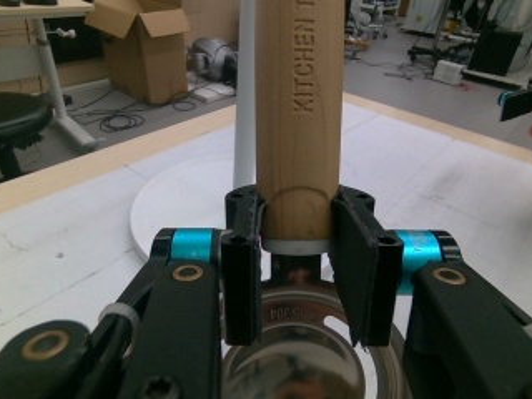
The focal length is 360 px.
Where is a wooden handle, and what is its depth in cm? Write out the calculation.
Pixel: (298, 24)
Edges: (256, 125), (339, 125)
Size in the image = 339 - 256 = 83 px
Physical size ≈ 2.0 cm
Distance = focal length · physical size / size in the image = 360 · 2.0 / 83 = 8.7 cm
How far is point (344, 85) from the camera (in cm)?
275.4
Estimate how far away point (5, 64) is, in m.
1.60
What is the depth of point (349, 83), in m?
2.79
